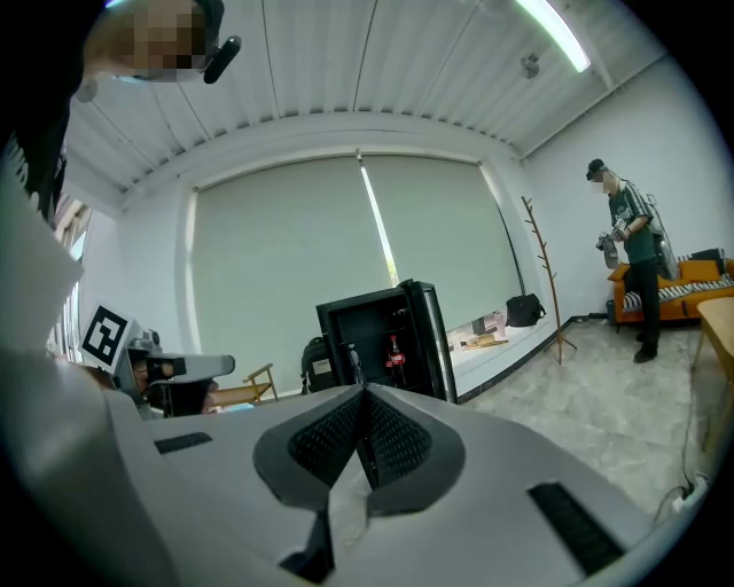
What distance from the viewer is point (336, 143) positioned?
1392 millimetres

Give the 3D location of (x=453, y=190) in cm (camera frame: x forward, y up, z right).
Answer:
(173.3, 122.4, 100.1)

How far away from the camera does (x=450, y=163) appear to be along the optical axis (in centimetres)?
179.7

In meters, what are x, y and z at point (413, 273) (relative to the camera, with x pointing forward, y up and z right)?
(1.498, 0.191, 0.401)

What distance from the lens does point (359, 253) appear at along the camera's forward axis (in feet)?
4.71

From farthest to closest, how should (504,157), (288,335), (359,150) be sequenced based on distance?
(504,157), (359,150), (288,335)

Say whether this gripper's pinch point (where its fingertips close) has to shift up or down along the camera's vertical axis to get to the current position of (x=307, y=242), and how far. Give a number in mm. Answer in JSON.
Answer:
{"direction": "up", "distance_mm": 490}

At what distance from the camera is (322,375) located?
3.542ft

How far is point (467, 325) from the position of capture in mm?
1569

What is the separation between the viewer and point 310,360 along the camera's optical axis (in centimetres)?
110.2

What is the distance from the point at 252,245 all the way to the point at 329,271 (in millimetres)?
703

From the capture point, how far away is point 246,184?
1303 millimetres

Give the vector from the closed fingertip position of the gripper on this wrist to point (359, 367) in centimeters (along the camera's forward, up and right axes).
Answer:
(77.6, -33.3, -3.9)

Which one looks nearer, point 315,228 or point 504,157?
point 315,228

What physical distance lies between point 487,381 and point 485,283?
39.45 inches

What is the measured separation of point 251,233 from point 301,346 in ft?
3.45

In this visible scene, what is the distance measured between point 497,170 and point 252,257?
10.040 ft

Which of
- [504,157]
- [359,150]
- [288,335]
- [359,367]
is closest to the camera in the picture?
[359,367]

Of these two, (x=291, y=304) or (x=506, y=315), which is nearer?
(x=291, y=304)

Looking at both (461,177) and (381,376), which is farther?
(461,177)

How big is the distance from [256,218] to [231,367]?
157.5cm

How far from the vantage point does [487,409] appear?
105.6 cm

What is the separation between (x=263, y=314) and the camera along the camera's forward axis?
1243mm

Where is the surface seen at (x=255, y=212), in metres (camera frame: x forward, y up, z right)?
(1.300, 0.736, -1.007)

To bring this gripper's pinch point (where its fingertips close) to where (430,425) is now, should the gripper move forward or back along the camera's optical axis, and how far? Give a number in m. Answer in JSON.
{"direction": "back", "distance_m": 0.042}

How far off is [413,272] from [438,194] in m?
1.00

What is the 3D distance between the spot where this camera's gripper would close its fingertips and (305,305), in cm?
130.0
